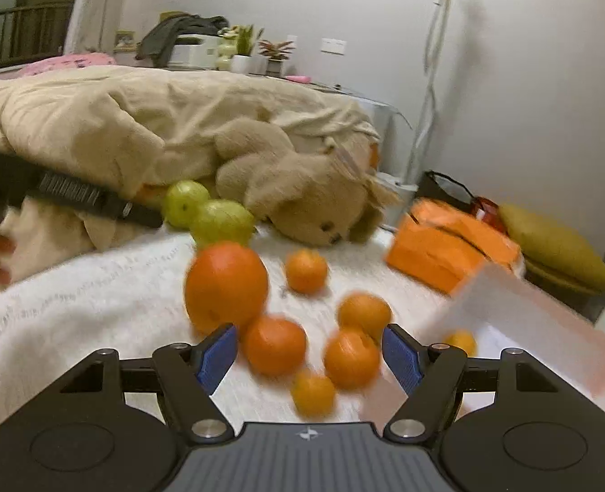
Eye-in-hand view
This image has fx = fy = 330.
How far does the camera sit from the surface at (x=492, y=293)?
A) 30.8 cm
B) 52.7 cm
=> A
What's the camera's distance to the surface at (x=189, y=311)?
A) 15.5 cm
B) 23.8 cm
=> B
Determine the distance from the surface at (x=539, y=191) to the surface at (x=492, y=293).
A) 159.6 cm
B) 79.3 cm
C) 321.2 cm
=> A
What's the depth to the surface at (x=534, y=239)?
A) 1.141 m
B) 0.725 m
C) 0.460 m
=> A
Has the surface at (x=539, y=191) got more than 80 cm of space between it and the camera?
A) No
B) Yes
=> B
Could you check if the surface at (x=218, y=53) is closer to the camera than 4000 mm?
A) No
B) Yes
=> B
